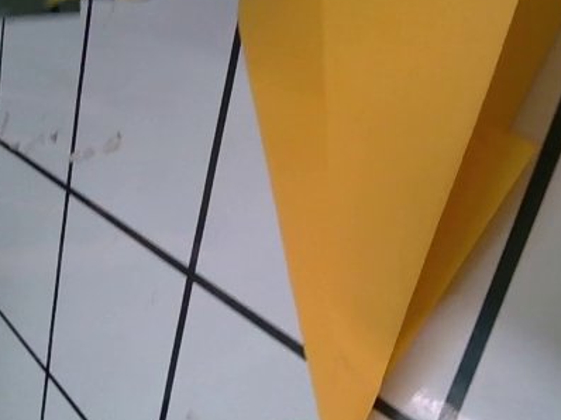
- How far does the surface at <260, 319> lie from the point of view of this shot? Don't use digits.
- One hundred sixty-nine millimetres
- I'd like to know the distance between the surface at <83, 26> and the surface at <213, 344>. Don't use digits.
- One hundred fifty-one millimetres
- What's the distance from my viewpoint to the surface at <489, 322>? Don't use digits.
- One hundred nineteen millimetres
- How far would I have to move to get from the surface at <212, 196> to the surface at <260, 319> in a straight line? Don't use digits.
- Forty-four millimetres
